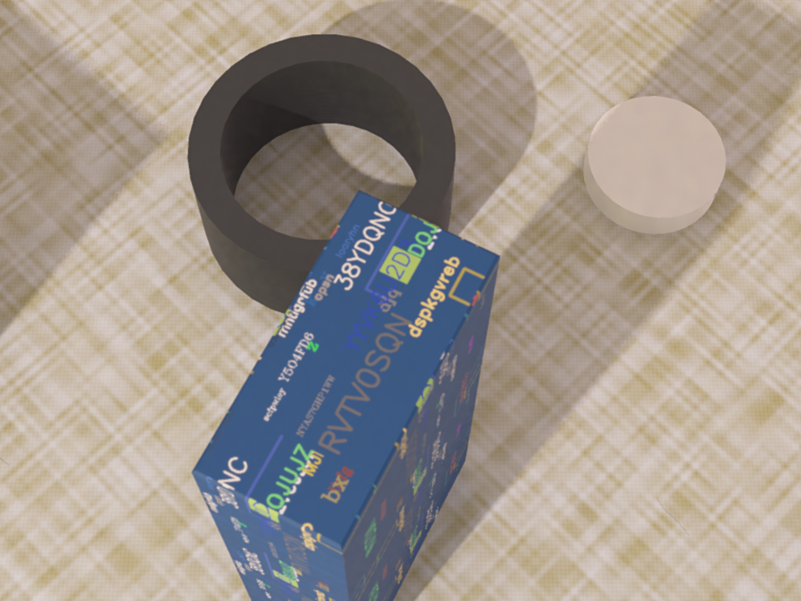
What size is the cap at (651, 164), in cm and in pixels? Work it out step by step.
Actual span: about 5.4 cm
Opposite edges: (587, 146), (720, 184)
Apparent span = sqrt((720 - 587)^2 + (184 - 146)^2) = 138 px
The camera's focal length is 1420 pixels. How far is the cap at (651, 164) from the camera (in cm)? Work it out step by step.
Depth = focal length * actual span / apparent span = 1420 * 5.4 / 138 = 55.6 cm
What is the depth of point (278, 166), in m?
0.583
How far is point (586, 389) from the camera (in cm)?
54.7
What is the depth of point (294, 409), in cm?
34.7
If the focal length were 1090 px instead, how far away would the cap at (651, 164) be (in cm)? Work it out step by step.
Depth = focal length * actual span / apparent span = 1090 * 5.4 / 138 = 42.7 cm
